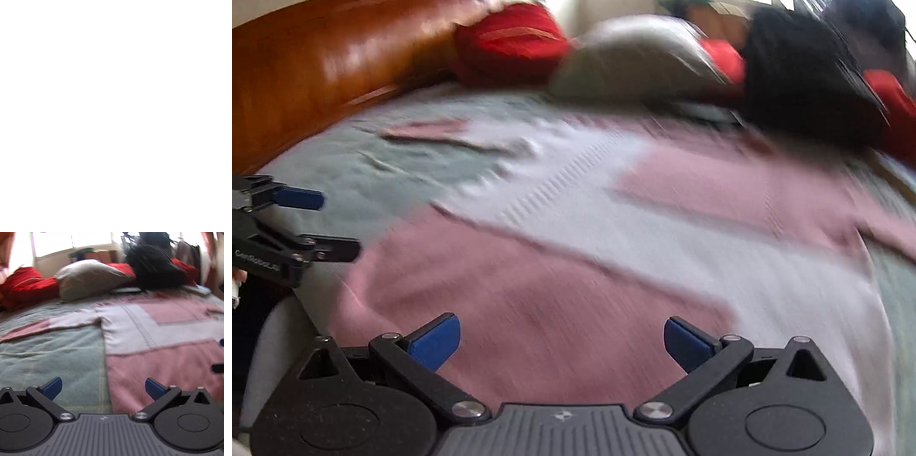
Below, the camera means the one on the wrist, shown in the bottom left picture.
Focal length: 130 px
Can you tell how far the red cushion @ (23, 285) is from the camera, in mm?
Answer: 750 mm
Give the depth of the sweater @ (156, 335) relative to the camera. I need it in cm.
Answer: 27.4 cm
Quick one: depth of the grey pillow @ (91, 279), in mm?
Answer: 658 mm
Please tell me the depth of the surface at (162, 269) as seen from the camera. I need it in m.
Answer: 0.620 m
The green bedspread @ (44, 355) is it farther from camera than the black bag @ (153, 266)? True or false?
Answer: False
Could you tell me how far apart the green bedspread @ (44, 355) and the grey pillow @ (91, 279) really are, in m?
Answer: 0.559 m
